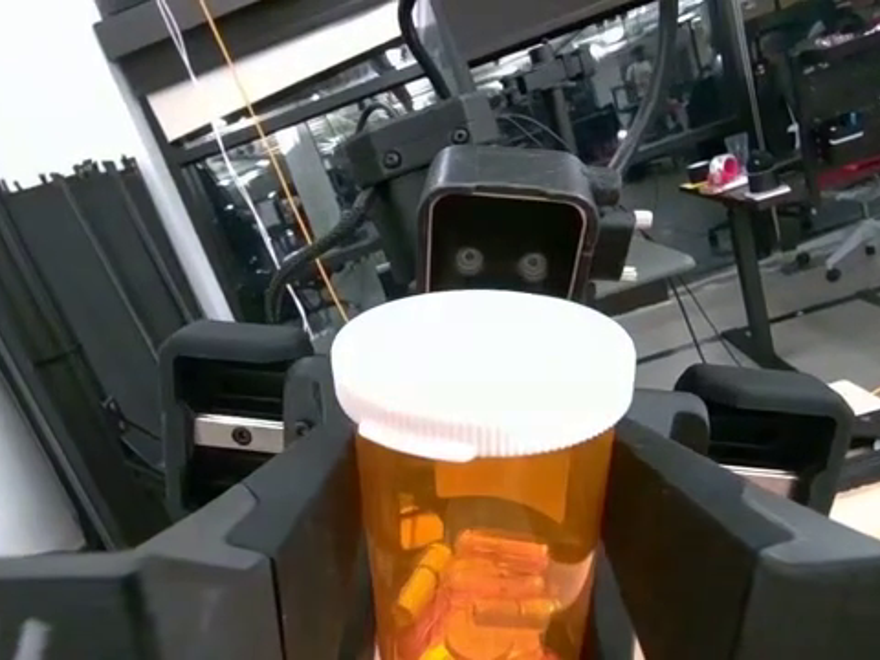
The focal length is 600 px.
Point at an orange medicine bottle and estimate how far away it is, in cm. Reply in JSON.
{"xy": [484, 374], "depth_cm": 8.6}
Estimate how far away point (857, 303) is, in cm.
277.7
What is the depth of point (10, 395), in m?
2.642
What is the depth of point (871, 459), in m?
0.554
